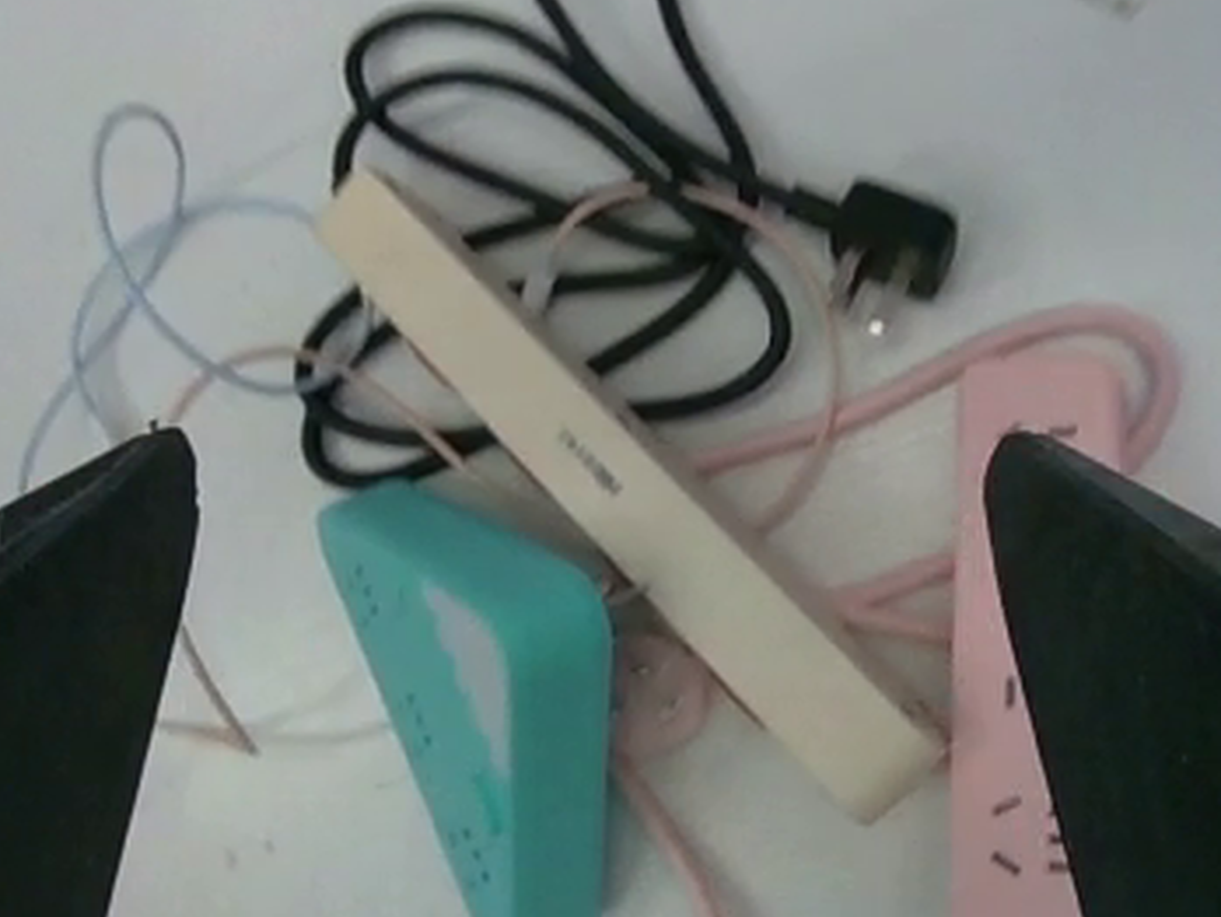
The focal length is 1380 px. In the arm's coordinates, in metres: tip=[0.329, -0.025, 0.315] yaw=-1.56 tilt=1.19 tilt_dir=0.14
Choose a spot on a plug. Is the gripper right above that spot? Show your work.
Plug: pixel (890, 236)
Where the gripper would land: (890, 629)
Gap right in the picture ≈ 0.010 m
Gap up in the picture ≈ 0.111 m
Picture right, in the arm's axes = (cos(yaw), sin(yaw)) = (cos(-1.56), sin(-1.56)) = (0.011, -1.000)
Picture up, in the arm's axes = (-sin(yaw), cos(yaw)) = (1.000, 0.011)
Move = gap right × picture right + gap up × picture up = 0.010 × (0.011, -1.000) + 0.111 × (1.000, 0.011) = (0.111, -0.009) m
Target = tip + move = (0.329, -0.025) + (0.111, -0.009) = (0.440, -0.034) m
Distance to move = √(0.111² + (-0.009)²) = 0.111 m
Lined up (within 0.02 m)? 0.111 ≥ 0.02, so no
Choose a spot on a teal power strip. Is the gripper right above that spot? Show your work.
Teal power strip: pixel (484, 631)
Where the gripper would land: (890, 629)
Gap right in the picture ≈ -0.091 m
Gap up in the picture ≈ -0.004 m
Picture right, in the arm's axes = (cos(yaw), sin(yaw)) = (cos(-1.56), sin(-1.56)) = (0.011, -1.000)
Picture up, in the arm's axes = (-sin(yaw), cos(yaw)) = (1.000, 0.011)
Move = gap right × picture right + gap up × picture up = -0.091 × (0.011, -1.000) + (-0.004) × (1.000, 0.011) = (-0.005, 0.091) m
Target = tip + move = (0.329, -0.025) + (-0.005, 0.091) = (0.324, 0.066) m
Distance to move = √((-0.005)² + 0.091²) = 0.091 m
Lined up (within 0.02 m)? 0.091 ≥ 0.02, so no
